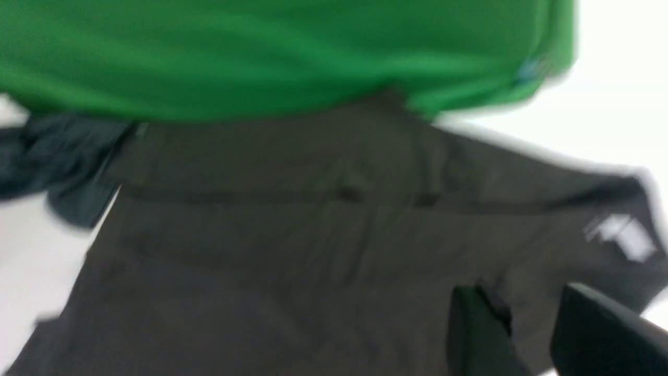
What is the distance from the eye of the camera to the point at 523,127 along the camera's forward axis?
2.030 ft

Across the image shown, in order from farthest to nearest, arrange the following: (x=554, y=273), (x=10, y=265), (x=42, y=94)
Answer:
(x=42, y=94), (x=10, y=265), (x=554, y=273)

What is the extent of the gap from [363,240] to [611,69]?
0.426 m

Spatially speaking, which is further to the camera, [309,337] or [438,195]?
[438,195]

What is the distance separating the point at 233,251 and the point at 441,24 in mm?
383

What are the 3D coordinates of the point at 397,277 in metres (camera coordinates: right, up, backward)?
(0.059, -0.087, -0.510)

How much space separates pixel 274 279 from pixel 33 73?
52.3 cm

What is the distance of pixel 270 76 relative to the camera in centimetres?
68.0

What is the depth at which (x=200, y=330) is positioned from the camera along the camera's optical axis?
51.7cm

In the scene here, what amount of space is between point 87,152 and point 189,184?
0.550ft

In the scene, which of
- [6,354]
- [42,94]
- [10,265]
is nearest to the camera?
[6,354]

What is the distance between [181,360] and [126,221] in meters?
0.231

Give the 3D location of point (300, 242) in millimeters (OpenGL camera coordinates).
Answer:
(-51, -54, -568)

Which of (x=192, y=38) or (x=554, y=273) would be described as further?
(x=192, y=38)

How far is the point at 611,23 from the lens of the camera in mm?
719

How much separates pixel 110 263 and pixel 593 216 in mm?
571

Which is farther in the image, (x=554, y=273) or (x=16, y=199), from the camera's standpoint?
(x=16, y=199)

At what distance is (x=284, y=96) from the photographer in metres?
0.705

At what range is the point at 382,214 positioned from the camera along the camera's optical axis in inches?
22.46

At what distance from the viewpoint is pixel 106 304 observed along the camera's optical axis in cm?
55.9

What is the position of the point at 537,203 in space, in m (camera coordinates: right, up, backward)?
(0.218, -0.007, -0.535)

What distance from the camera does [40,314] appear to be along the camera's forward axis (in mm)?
576

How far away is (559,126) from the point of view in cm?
60.8
